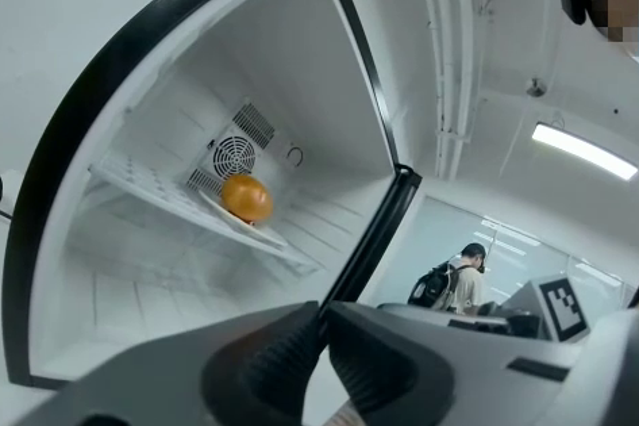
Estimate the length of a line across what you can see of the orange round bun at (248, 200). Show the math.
True size: about 8.2 cm
Endpoints: (227, 179), (266, 218)
Apparent size = sqrt((266 - 227)^2 + (218 - 179)^2) = 55 px
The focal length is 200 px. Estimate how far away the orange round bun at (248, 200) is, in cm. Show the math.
Depth = focal length * true size / apparent size = 200 * 8.2 / 55 = 29.8 cm
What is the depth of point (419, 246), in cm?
277.7
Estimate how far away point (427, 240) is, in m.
2.780
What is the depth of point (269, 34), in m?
0.213
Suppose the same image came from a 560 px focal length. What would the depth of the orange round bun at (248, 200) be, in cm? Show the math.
Depth = focal length * true size / apparent size = 560 * 8.2 / 55 = 83.5 cm
